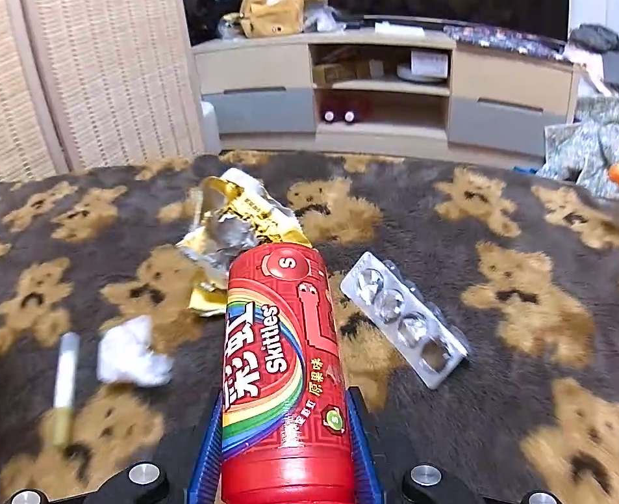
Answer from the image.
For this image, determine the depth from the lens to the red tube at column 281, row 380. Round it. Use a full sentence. The camera sees the red tube at column 281, row 380 at a depth of 10 centimetres.
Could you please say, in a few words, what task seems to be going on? Gripping a red Skittles container
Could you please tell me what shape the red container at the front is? It is shaped like a cylinder.
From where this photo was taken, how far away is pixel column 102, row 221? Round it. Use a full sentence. Pixel column 102, row 221 lies at roughly 42 centimetres from the camera.
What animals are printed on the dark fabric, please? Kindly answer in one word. Bears
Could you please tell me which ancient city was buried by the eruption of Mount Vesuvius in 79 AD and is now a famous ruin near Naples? Pompeii
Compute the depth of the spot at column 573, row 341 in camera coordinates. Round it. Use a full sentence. Seen from the camera, the spot at column 573, row 341 lies at a depth of 24 centimetres.
